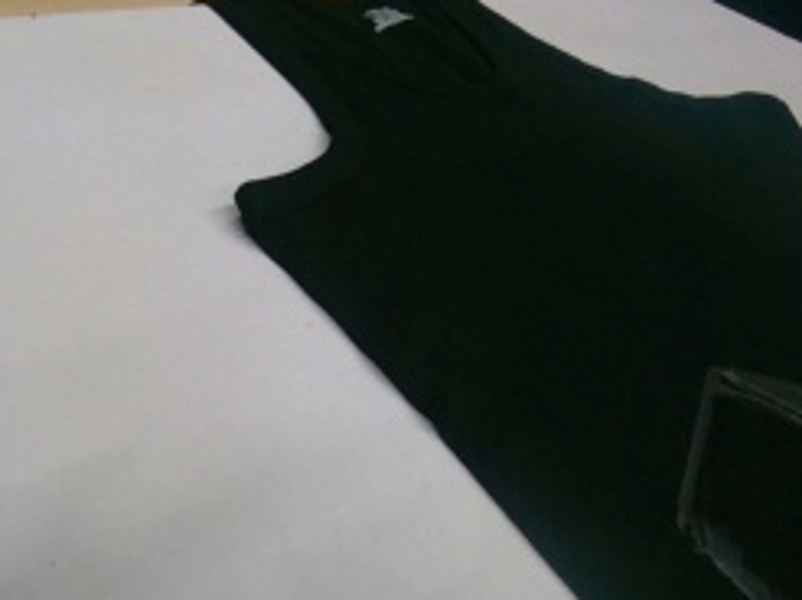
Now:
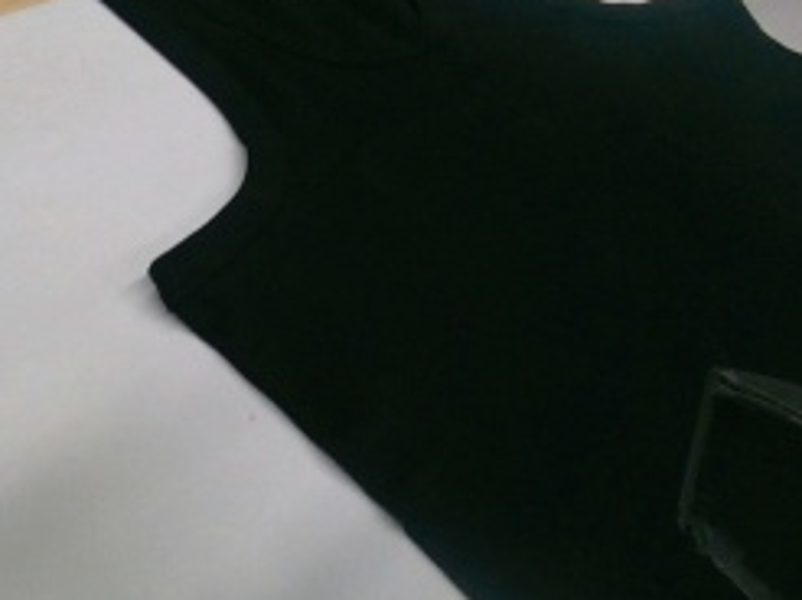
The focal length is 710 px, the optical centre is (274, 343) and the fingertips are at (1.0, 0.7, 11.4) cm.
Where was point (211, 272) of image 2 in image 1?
[289, 209]
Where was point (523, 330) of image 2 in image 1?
[563, 306]
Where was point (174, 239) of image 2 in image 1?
[259, 176]
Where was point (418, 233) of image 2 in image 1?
[477, 219]
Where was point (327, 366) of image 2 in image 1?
[383, 298]
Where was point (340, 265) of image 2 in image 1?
[404, 228]
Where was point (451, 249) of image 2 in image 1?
[504, 236]
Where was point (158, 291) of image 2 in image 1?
[239, 215]
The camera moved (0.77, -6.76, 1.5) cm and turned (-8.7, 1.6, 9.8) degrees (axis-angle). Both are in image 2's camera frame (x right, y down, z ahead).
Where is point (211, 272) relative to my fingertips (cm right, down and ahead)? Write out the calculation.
Match in image 1: (289, 209)
Lens distortion: small
With the camera's turn undone = (289, 209) rotated by (8.7, -1.6, -9.8) degrees = (236, 95)
Disparity in y = 95 - 272 = -177 px
Pixels from centre = 95 - 343 = -248 px
Depth = (focal length * move down - pixels from centre * move ahead) / disparity = (710 * (-6.76) - (-248) * 1.5) / (-177) = (-4799.6 - (-372)) / (-177) = -4427.6 / (-177) = 25.0 cm
Right of the camera = (x - centre x) * depth / focal length = (211 - 274) * 25.0 / 710 = -2.2 cm
Down from the camera = (y - centre y) * depth / focal length = (272 - 343) * 25.0 / 710 = -2.5 cm
Offset = (right, down, depth) - fingertips = (-2.2, -2.5, 25.0) - (1.0, 0.7, 11.4) = (-3.2, -3.2, 13.6) cm
Is that point where the fingertips would close? no
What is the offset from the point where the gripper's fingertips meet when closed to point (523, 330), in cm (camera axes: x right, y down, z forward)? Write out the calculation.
Match in image 1: (563, 306)
Lens distortion: small
With the camera's turn undone = (563, 306) rotated by (8.7, -1.6, -9.8) degrees = (527, 150)
Disparity in y = 150 - 330 = -180 px
Pixels from centre = 150 - 343 = -193 px
Depth = (focal length * move down - pixels from centre * move ahead) / disparity = (710 * (-6.76) - (-193) * 1.5) / (-180) = (-4799.6 - (-289.5)) / (-180) = -4510.1 / (-180) = 25.1 cm
Right of the camera = (x - centre x) * depth / focal length = (523 - 274) * 25.1 / 710 = 8.8 cm
Down from the camera = (y - centre y) * depth / focal length = (330 - 343) * 25.1 / 710 = -0.5 cm
Offset = (right, down, depth) - fingertips = (8.8, -0.5, 25.1) - (1.0, 0.7, 11.4) = (7.8, -1.2, 13.7) cm
Is that point where the fingertips would close? no
